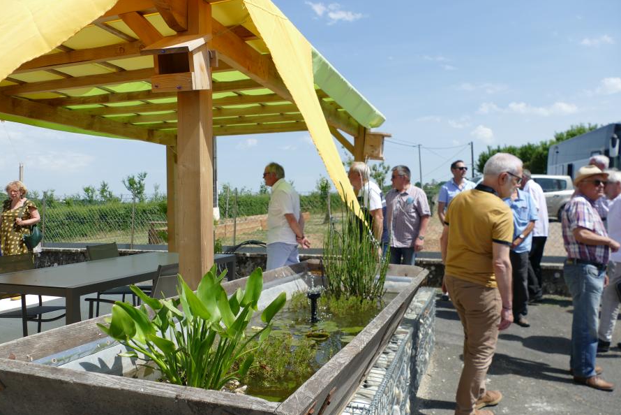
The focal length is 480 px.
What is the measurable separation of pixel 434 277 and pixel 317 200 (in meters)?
4.49

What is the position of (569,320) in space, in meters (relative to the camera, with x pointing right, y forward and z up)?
(2.78, 5.21, -1.21)

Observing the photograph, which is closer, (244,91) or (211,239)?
(211,239)

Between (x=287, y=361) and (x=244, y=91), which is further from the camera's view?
(x=244, y=91)

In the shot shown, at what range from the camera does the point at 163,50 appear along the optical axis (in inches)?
92.9

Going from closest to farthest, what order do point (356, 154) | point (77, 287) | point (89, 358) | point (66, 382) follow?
1. point (66, 382)
2. point (89, 358)
3. point (77, 287)
4. point (356, 154)

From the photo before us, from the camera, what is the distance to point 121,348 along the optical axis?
1.74 metres

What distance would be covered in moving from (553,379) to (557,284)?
2947mm

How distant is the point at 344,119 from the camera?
6.25 metres

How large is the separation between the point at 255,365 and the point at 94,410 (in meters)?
0.74

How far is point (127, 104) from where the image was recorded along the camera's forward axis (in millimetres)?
5264

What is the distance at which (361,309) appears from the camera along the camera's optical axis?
311 cm

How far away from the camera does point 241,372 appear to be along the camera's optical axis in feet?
4.73

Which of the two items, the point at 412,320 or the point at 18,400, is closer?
the point at 18,400

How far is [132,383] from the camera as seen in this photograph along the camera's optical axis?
1157 mm

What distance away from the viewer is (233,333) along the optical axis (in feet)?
4.41

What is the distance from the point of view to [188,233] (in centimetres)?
256

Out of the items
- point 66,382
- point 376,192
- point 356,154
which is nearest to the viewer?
point 66,382

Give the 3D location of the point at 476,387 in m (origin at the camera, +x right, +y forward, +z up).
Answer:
(0.98, 2.87, -1.07)

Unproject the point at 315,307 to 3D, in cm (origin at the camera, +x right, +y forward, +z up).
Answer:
(3, 279, -58)

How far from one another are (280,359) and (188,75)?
4.86 feet

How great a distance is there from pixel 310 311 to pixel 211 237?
836 mm

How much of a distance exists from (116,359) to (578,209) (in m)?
3.16
